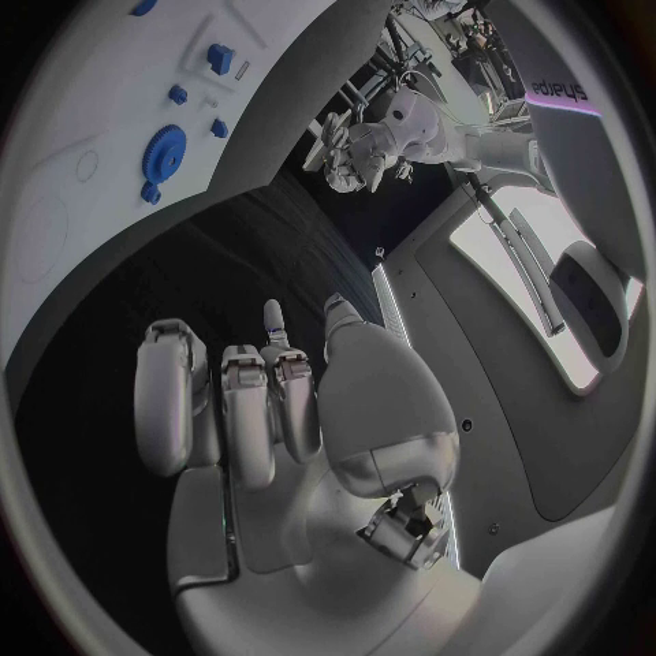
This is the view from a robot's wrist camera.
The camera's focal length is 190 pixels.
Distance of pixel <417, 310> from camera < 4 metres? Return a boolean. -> True
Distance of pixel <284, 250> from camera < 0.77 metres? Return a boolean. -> False
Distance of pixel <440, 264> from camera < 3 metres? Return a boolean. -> True
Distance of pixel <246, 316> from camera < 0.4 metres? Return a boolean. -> False
